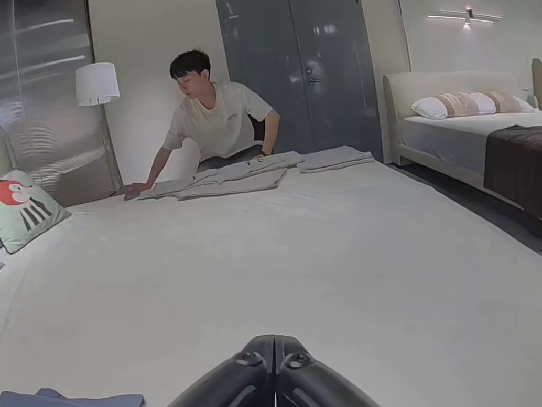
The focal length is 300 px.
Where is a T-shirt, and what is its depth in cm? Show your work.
Pixel: (220, 130)
Edges: (206, 158), (233, 81)
Size in pixels = √((233 - 206)² + (158 - 81)²) = 82 px
True size ≈ 47.8 cm
Distance from the camera = focal length × true size / size in pixels = 300 × 47.8 / 82 = 174.9 cm
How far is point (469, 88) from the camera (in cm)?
265.6
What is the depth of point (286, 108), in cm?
287.1
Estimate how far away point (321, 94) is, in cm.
285.4
